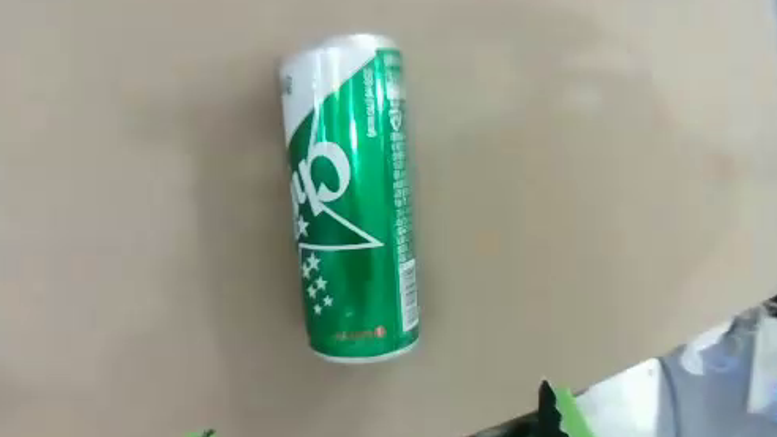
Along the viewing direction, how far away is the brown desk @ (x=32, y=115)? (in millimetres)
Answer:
215 mm
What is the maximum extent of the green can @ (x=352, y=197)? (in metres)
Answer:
0.132 m
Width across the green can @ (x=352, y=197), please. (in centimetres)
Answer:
4.9 cm
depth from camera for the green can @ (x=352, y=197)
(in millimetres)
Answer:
223 mm
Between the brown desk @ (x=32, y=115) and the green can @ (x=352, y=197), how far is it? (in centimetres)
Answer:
14.4 cm
